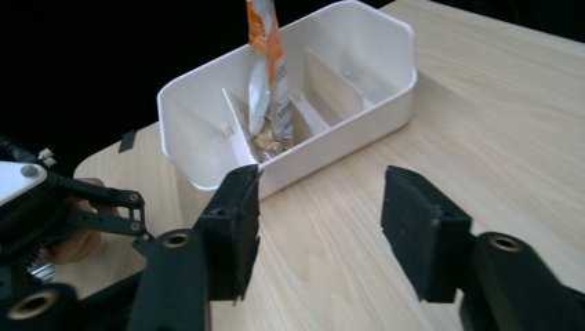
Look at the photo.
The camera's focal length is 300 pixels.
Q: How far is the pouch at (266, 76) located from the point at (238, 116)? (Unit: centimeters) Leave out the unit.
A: 6.0
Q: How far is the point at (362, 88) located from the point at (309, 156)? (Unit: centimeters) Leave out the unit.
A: 14.9
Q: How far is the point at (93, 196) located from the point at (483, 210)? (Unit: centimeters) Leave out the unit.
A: 28.8
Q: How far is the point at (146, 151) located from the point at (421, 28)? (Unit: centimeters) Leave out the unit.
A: 42.7
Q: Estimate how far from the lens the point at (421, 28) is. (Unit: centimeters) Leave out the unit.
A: 42.3
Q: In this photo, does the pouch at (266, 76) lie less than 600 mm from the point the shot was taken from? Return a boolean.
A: True
